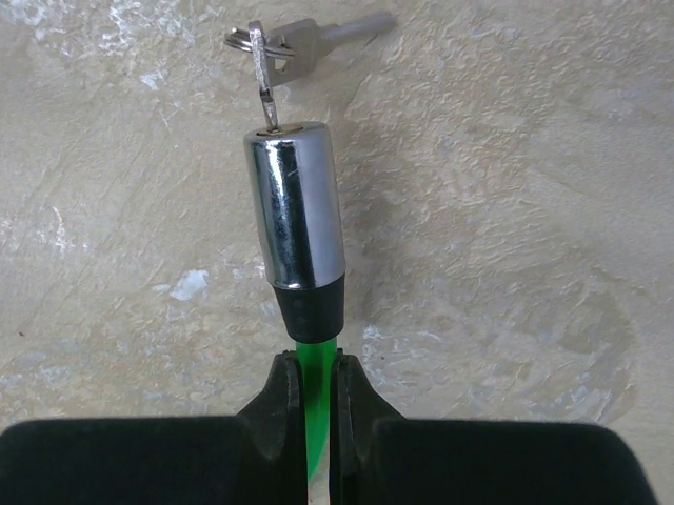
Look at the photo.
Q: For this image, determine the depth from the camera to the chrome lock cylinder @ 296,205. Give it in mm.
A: About 114 mm
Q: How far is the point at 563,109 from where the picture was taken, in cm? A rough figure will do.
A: About 15 cm
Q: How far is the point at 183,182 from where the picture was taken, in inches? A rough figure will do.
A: About 6 in
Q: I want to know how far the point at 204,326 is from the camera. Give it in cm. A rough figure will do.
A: About 17 cm
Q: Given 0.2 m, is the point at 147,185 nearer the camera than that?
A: Yes
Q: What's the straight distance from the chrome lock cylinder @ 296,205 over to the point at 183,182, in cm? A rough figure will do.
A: About 6 cm
